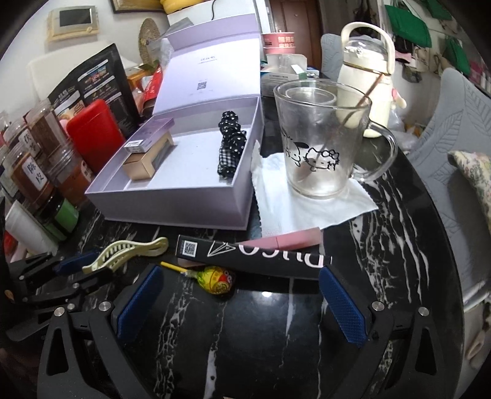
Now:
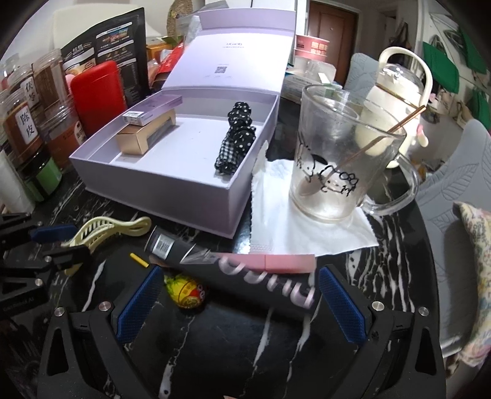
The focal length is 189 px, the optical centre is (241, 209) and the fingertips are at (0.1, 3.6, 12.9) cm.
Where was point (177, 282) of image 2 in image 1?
[206, 272]
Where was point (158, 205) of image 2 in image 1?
[175, 216]
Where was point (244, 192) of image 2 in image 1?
[248, 188]
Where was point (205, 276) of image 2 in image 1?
[228, 264]
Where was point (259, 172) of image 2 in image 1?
[257, 168]
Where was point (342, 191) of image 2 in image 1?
[329, 167]
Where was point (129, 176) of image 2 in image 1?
[144, 197]
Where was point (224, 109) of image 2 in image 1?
[214, 120]
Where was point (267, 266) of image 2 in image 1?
[280, 245]
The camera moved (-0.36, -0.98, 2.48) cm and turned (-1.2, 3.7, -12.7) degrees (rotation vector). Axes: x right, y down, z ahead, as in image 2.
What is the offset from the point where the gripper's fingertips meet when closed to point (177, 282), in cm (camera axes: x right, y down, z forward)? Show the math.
In image 1: (206, 272)
Lens distortion: too large to triangulate
Estimated depth: about 11.1 cm
Right of the camera: about -4.1 cm
Down from the camera: about 4.7 cm
From the fingertips = (right, down, depth) - fingertips = (-4.1, 4.7, 11.1) - (0.1, 3.6, 12.9) = (-4.2, 1.1, -1.8) cm
Is that point where the fingertips would close? maybe
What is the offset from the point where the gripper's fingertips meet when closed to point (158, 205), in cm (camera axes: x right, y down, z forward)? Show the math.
In image 1: (175, 216)
Lens distortion: small
With the camera's turn undone = (175, 216) rotated by (1.2, -3.7, 12.7) degrees = (162, 196)
Disparity in y = 196 - 205 = -9 px, too small to triangulate
Estimated depth: about 15.9 cm
Right of the camera: about -7.5 cm
Down from the camera: about -0.4 cm
From the fingertips = (right, down, depth) - fingertips = (-7.5, -0.4, 15.9) - (0.1, 3.6, 12.9) = (-7.6, -4.0, 3.0) cm
Is that point where the fingertips would close? no
